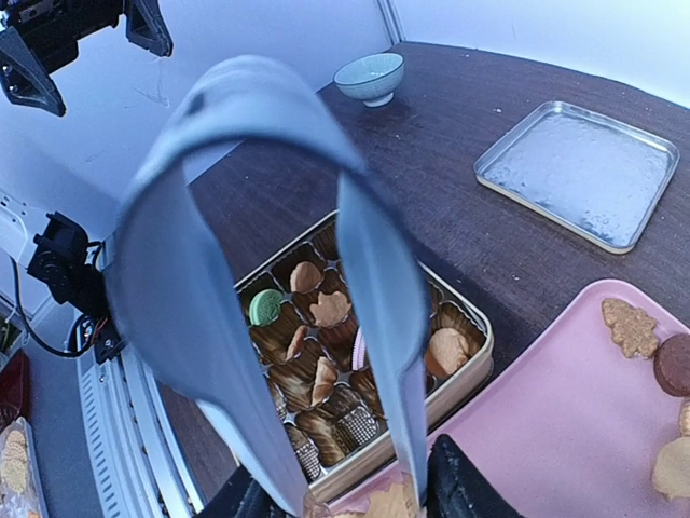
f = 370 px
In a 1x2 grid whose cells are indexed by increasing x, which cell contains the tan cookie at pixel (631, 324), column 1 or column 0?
column 1
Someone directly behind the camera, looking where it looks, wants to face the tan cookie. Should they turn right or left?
right
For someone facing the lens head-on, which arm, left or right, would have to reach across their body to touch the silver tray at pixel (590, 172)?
right
